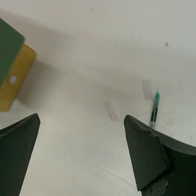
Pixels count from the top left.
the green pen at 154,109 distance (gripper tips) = 20.1 cm
